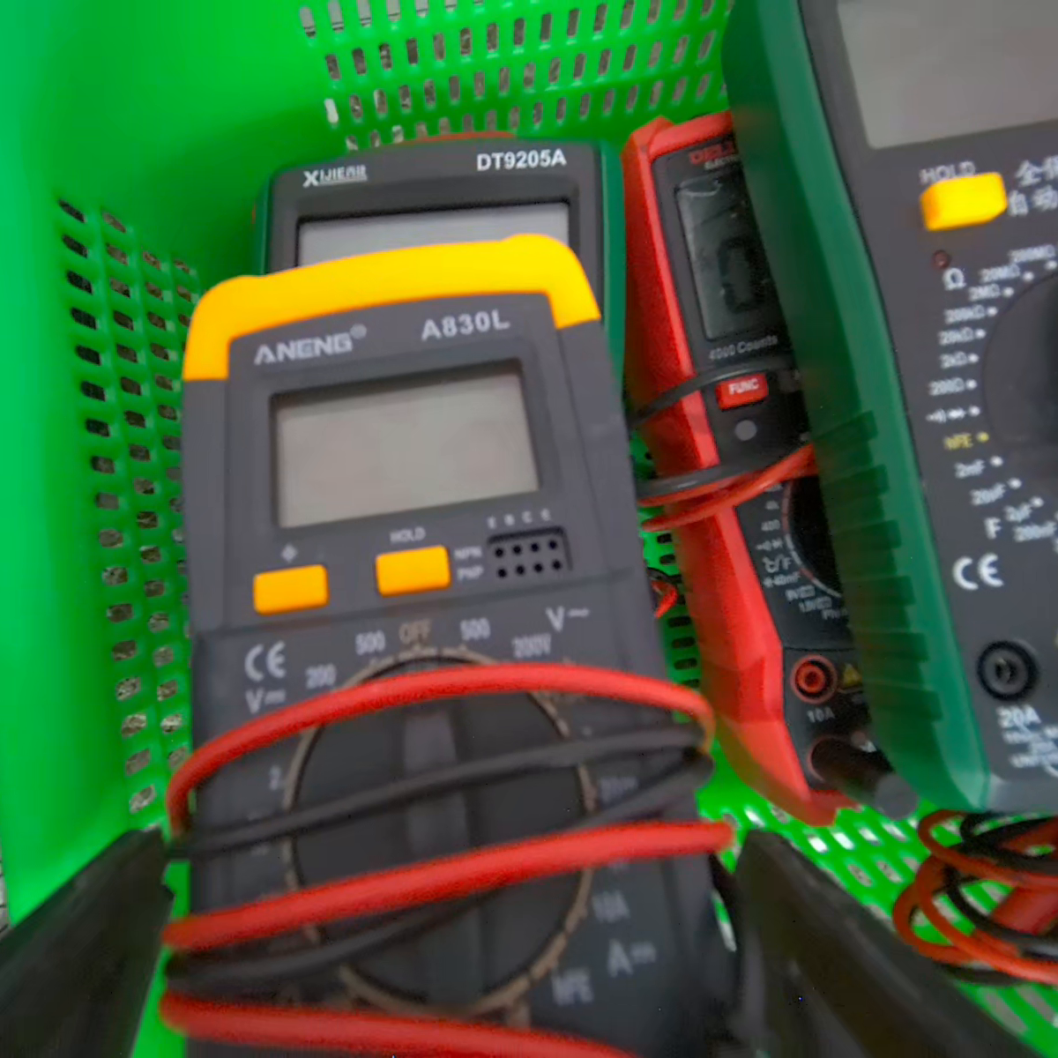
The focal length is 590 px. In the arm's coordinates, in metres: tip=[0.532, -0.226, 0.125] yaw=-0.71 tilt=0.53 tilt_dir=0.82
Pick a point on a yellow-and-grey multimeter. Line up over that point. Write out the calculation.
Yellow-and-grey multimeter: pixel (410, 458)
Where the gripper would land: (448, 863)
Gap right in the image ≈ -0.005 m
Gap up in the image ≈ 0.060 m
Image right, in the arm's axes = (cos(yaw), sin(yaw)) = (cos(-0.71), sin(-0.71)) = (0.758, -0.652)
Image up, in the arm's axes = (-sin(yaw), cos(yaw)) = (0.652, 0.758)
Move = gap right × image right + gap up × image up = -0.005 × (0.758, -0.652) + 0.060 × (0.652, 0.758) = (0.035, 0.049) m
New position = tip + move = (0.532, -0.226) + (0.035, 0.049) = (0.567, -0.177) m
Length of the move = √(0.035² + 0.049²) = 0.060 m
Lined up to begin with (within 0.02 m)? 0.060 ≥ 0.02, so no
